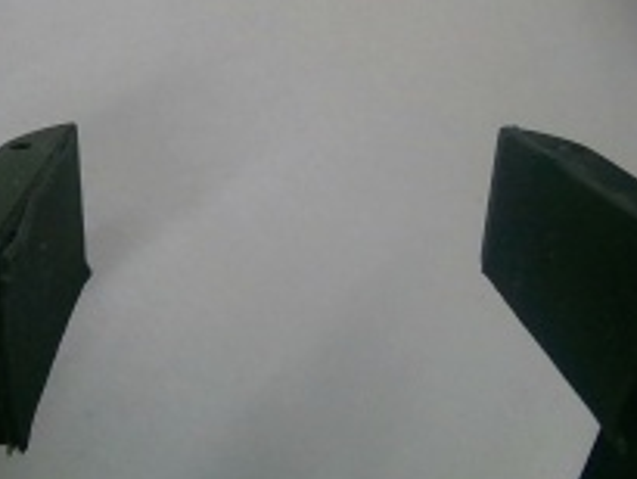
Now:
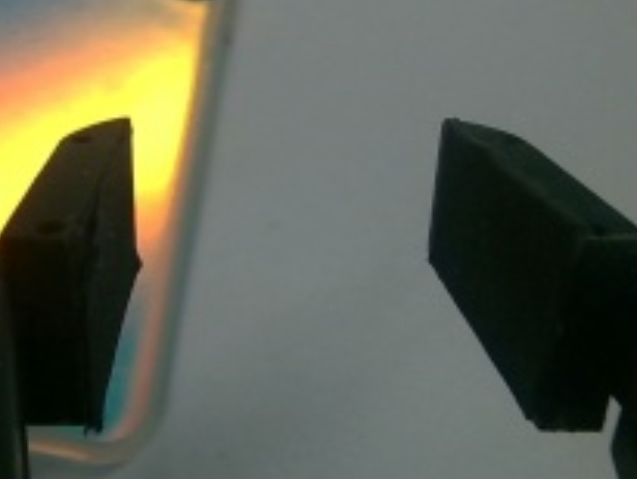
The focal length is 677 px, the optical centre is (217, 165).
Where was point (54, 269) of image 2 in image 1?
on the gripper
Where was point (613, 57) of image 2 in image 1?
out of view
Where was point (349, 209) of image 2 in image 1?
out of view
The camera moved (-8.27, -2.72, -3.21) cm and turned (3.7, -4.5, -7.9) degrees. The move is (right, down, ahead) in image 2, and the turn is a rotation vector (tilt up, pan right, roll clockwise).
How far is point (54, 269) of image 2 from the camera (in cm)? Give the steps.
Same point in image 1: it moves with the camera, so can't triangulate
Depth ≈ 7.4 cm
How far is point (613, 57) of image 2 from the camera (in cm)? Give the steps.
Same point in image 1: out of view, so can't triangulate
Depth ≈ 25.8 cm
